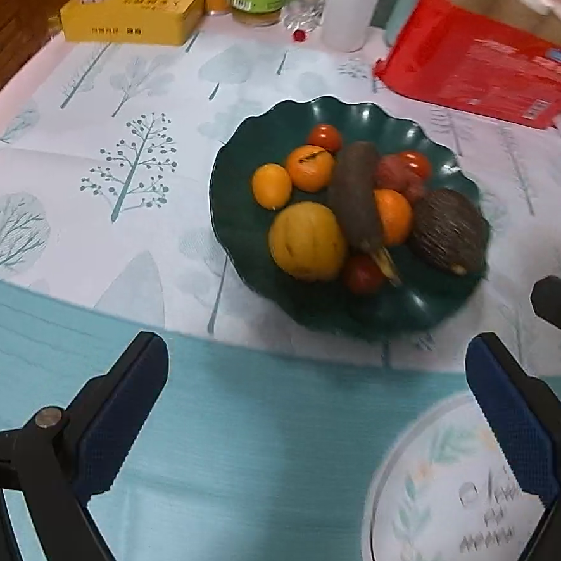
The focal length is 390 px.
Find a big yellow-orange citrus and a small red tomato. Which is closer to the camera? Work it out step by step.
Big yellow-orange citrus: at (306, 240), depth ≈ 25.1 cm
Small red tomato: at (325, 136), depth ≈ 33.8 cm
Compare the depths: 25.1 < 33.8
Closer to the camera: big yellow-orange citrus
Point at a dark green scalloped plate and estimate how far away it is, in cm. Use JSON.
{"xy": [246, 258], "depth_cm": 26.5}
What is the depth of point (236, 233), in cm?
27.6
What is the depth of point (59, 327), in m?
0.226
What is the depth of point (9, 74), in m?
0.995
